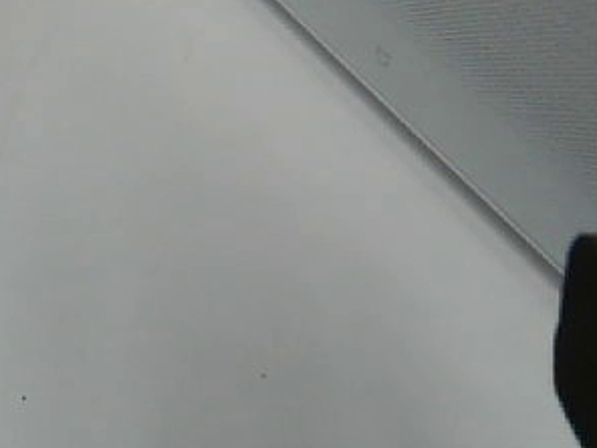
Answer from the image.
Work out how far pixel x=218, y=176 is from the camera's viewpoint. A rough figure will do. Answer: 44 centimetres
Find out if pixel x=476, y=257 is farther than 100 centimetres from the camera Answer: no
Which one is closer to the lens, pixel x=462, y=61 or pixel x=218, y=57, in this image? Answer: pixel x=462, y=61
